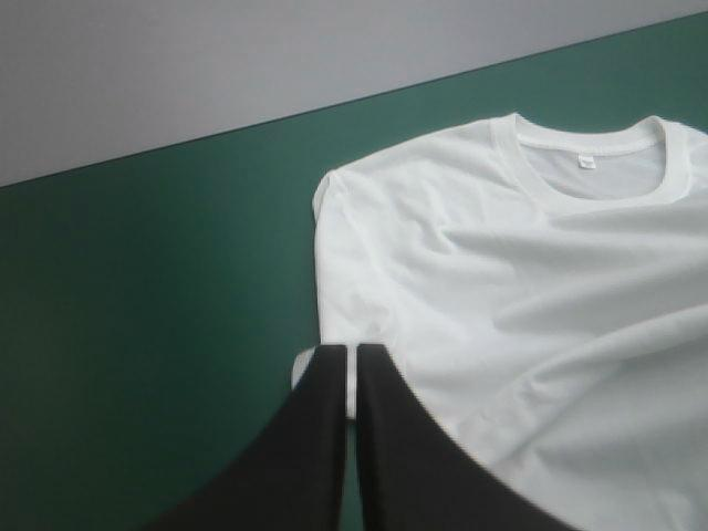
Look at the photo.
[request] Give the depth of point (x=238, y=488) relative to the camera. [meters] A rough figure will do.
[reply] 0.07 meters
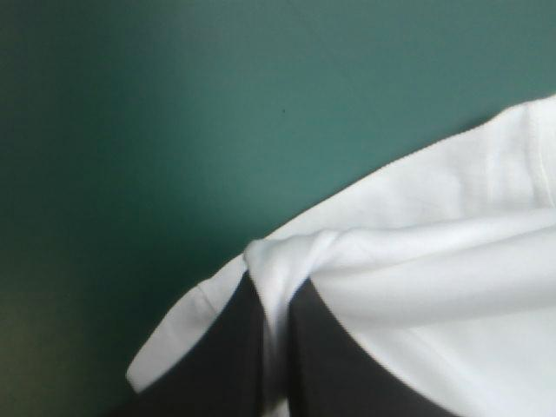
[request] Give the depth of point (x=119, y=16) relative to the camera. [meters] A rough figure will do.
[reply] 0.18 meters
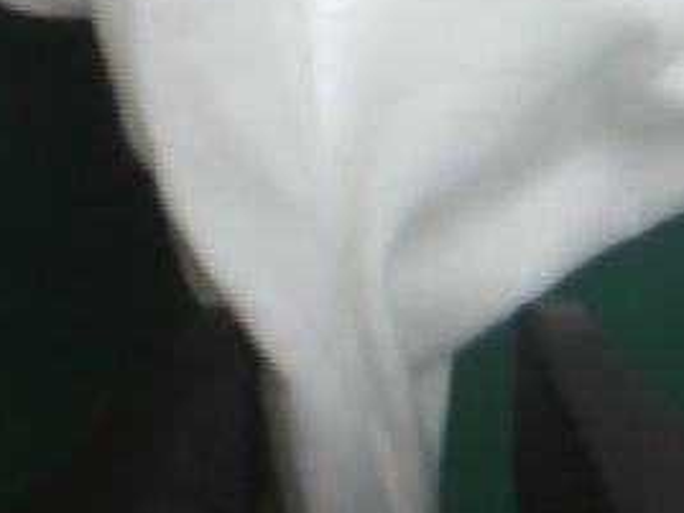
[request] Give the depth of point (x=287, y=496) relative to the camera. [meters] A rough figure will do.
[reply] 0.12 meters
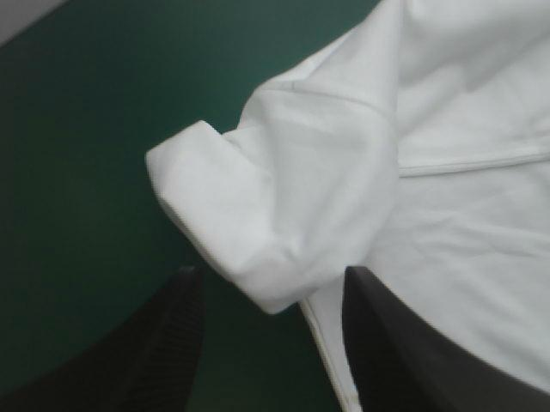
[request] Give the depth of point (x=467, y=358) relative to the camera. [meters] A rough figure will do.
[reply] 0.07 meters
